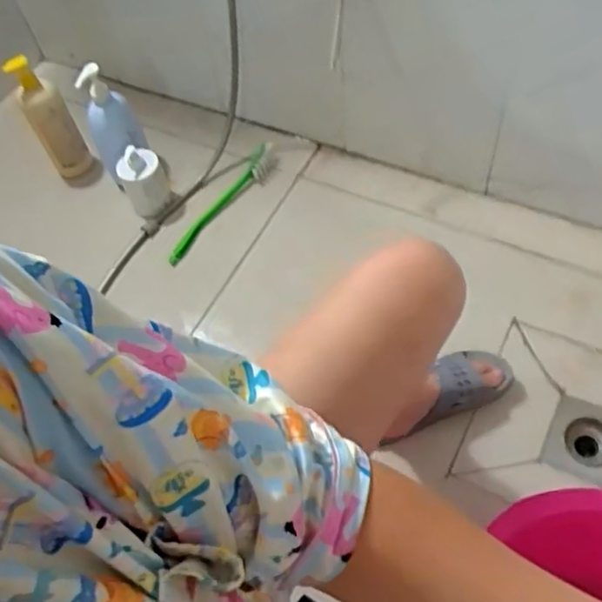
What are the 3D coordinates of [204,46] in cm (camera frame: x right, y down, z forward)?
(-20.9, -54.8, 138.2)

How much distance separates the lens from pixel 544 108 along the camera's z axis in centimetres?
108.9

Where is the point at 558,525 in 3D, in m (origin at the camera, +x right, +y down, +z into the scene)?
(0.305, 0.266, 0.760)

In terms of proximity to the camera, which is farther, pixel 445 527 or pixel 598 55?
pixel 598 55

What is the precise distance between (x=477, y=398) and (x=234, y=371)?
2.316 ft

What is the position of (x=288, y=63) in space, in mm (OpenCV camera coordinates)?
(-25, -475, 1287)

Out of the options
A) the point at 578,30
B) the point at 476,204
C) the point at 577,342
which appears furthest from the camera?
the point at 476,204

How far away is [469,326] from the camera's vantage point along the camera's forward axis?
3.608 ft

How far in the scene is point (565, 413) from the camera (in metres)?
1.056

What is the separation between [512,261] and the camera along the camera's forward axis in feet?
3.733

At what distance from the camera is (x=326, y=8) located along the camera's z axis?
114.3 cm

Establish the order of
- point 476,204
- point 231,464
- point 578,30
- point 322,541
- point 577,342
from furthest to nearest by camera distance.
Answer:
point 476,204 → point 577,342 → point 578,30 → point 322,541 → point 231,464

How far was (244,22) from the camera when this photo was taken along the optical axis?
1268mm

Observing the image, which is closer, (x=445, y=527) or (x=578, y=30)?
(x=445, y=527)

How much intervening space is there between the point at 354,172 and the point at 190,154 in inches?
15.38

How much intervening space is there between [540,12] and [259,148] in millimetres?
621

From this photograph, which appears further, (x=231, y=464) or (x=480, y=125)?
(x=480, y=125)

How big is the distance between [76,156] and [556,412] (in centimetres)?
107.0

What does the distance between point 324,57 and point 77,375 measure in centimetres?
108.9

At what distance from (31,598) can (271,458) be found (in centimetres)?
13.5

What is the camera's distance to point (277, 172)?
1.379 metres

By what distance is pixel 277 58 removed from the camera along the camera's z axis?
4.228ft

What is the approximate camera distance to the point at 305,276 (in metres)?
1.427
